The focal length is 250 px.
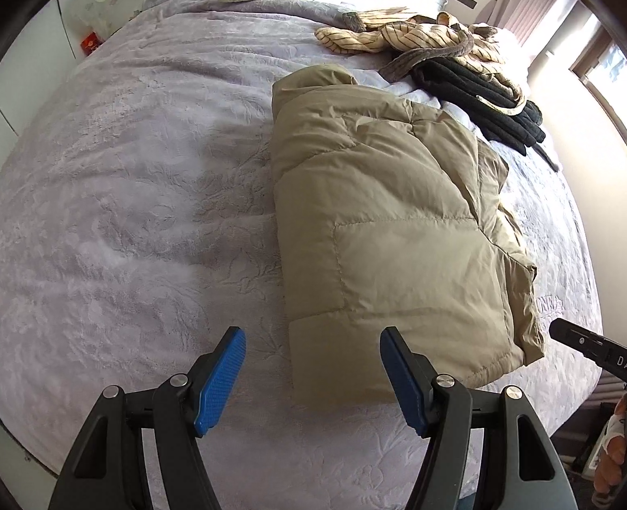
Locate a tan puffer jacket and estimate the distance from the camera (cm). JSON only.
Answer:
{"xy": [391, 231], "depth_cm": 17.6}

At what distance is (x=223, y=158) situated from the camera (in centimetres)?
30.3

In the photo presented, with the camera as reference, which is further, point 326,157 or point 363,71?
point 363,71

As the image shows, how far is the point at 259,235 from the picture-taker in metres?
0.268

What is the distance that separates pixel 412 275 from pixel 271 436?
0.639ft

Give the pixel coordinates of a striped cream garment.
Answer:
[412,37]

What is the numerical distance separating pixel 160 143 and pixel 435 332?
1.350ft

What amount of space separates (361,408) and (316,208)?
191 millimetres

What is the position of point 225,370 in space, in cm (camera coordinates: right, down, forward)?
(-3.3, 4.3, 8.3)

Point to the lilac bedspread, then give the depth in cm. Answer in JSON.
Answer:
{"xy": [127, 191], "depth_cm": 26.7}

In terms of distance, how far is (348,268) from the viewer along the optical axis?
0.558 feet

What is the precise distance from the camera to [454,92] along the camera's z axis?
399mm

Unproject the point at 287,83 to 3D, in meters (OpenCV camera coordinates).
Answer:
(-0.033, -0.214, 0.259)

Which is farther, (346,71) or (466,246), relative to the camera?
(346,71)

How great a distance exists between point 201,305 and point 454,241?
0.240 metres

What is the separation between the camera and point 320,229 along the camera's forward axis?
0.185 m

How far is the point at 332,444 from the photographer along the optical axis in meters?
0.193

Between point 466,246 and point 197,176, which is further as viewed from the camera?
point 197,176

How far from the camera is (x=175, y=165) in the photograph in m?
0.290

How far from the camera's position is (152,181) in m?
0.277
